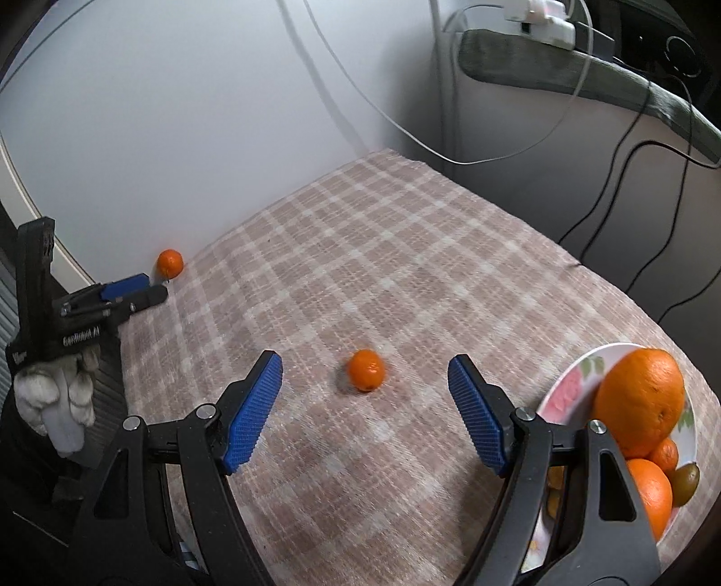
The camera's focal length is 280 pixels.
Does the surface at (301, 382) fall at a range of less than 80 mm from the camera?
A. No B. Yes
A. No
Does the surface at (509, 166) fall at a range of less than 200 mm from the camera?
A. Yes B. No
B. No
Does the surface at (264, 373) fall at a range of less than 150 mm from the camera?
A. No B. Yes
B. Yes
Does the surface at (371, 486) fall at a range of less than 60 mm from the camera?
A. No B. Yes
A. No
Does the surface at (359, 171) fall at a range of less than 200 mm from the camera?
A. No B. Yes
A. No
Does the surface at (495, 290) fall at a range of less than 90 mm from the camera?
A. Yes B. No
B. No
